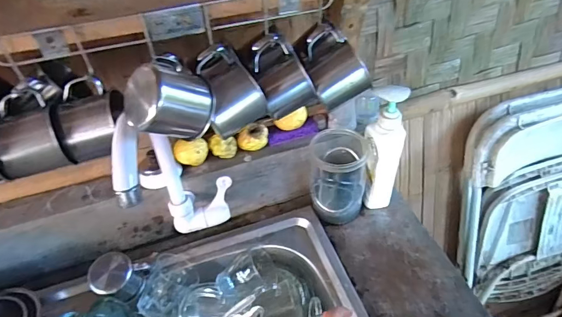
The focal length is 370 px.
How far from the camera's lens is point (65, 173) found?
0.655m

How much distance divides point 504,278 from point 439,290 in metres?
0.528

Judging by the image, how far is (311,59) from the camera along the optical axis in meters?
0.442

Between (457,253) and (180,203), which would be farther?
(457,253)

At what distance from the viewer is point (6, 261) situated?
2.050ft

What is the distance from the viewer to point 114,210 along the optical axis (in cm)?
63.2

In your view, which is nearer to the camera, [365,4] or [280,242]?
[365,4]

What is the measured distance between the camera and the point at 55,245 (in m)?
0.632

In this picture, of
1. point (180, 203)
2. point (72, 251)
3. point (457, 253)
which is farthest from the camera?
point (457, 253)

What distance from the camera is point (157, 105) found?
0.338 m

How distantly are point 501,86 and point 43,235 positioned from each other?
0.966 metres

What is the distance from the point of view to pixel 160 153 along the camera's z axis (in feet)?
1.721

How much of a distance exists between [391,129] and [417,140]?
0.878 feet

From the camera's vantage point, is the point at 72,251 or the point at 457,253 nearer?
the point at 72,251

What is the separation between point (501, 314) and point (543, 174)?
58.0 cm

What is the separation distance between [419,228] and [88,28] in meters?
0.584

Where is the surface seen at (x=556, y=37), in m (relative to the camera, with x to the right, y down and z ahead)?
(0.616, -0.269, 0.829)

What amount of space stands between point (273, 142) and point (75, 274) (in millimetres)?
431

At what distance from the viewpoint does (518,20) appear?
2.553 feet

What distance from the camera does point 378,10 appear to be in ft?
2.184

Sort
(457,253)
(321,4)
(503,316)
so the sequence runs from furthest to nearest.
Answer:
(503,316)
(457,253)
(321,4)

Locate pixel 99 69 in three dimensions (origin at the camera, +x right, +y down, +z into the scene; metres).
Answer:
(-0.291, -0.143, 0.594)

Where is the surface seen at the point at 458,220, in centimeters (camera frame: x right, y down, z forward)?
(45.1, 15.8, 94.3)
